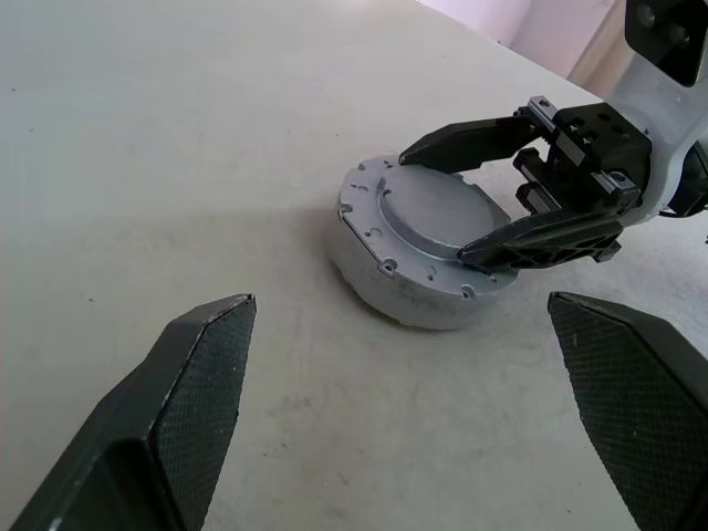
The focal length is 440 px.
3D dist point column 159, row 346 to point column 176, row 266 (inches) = 4.6
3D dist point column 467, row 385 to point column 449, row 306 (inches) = 1.3
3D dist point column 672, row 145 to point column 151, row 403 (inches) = 8.7
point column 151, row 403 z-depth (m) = 0.059
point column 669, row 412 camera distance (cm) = 6.4
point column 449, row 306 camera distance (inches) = 7.1
